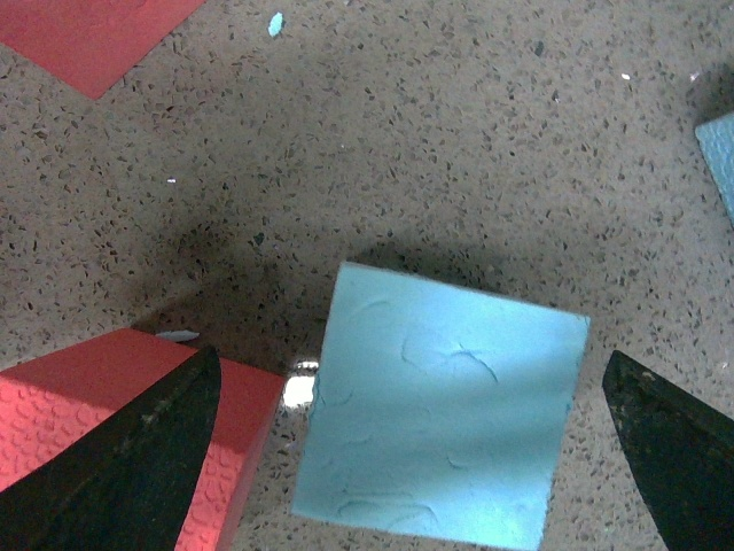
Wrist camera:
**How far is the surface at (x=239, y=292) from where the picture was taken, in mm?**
Somewhere near 158mm.

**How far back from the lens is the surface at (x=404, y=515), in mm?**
I'd say 104mm.

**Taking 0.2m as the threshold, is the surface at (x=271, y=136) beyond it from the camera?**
No

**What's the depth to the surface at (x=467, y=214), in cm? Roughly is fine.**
Roughly 16cm.

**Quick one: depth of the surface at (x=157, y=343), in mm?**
The surface at (x=157, y=343) sits about 147mm away.

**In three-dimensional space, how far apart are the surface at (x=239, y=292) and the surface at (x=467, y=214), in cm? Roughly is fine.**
approx 8cm

